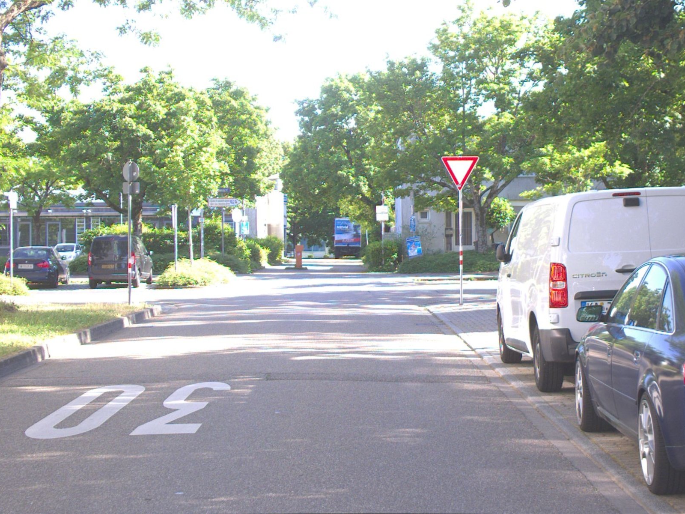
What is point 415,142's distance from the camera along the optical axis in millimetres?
62759

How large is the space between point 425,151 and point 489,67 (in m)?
4.49

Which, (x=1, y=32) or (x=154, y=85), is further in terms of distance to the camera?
(x=154, y=85)

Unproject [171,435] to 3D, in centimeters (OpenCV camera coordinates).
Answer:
(-133, 137, 1138)

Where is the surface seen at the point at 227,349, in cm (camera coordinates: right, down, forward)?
(-153, 122, 1957)

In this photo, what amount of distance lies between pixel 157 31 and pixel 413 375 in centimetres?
1456

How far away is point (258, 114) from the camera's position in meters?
60.9

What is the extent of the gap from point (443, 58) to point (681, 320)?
50120 mm

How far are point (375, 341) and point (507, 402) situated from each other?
737cm

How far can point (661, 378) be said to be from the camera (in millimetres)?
8623

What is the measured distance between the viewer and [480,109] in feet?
197

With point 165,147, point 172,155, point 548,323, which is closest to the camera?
point 548,323

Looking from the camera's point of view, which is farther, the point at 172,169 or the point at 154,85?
the point at 154,85

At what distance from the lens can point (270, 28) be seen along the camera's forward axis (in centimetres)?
2813

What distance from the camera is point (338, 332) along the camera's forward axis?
74.9 feet

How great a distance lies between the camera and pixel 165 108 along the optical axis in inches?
2168

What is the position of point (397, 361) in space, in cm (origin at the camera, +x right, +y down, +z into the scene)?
(68, 127, 1799)

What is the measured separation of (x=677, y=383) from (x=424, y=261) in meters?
50.4

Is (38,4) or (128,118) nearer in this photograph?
(38,4)

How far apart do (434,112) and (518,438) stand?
47642 millimetres

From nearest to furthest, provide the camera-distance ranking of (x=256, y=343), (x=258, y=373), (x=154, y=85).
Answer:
(x=258, y=373) → (x=256, y=343) → (x=154, y=85)

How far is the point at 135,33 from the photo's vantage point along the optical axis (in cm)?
2880

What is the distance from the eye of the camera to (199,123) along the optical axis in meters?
50.9
